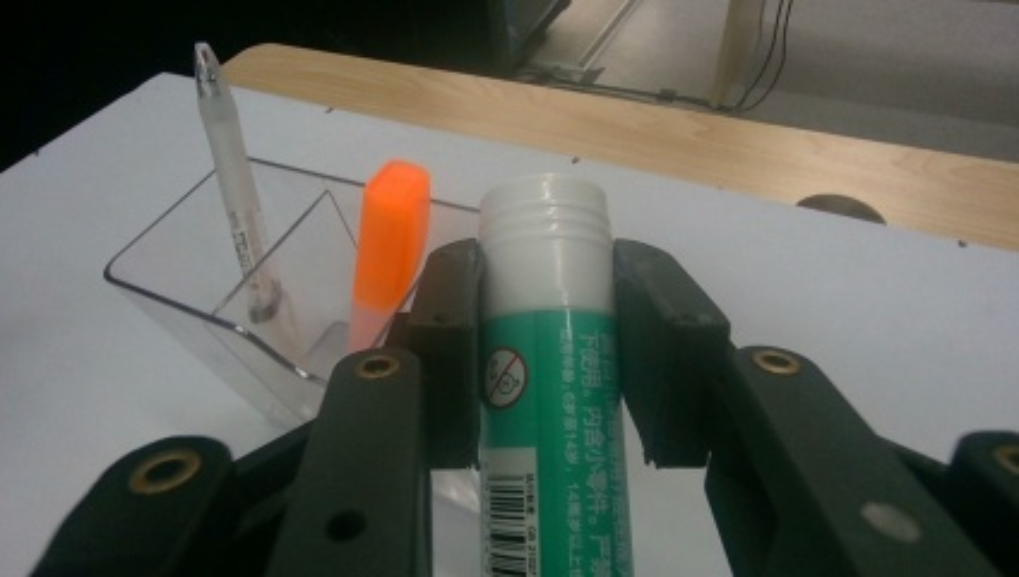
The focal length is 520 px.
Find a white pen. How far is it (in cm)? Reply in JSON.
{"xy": [217, 106], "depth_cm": 17.1}
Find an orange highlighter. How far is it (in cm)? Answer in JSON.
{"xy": [397, 191], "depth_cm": 14.8}
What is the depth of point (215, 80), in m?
0.169
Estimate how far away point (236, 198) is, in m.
0.182
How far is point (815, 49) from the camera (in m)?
1.632
